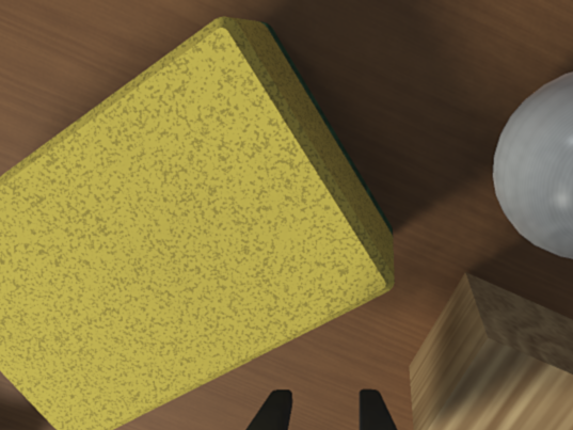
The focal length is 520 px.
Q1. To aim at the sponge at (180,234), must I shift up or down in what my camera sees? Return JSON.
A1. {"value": "up"}

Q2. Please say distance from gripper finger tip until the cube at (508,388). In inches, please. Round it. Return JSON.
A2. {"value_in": 2}

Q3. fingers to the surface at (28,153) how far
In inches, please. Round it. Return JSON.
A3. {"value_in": 4}

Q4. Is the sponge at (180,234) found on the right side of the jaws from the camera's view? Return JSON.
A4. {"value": false}

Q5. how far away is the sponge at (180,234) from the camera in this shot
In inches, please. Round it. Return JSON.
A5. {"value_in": 5}

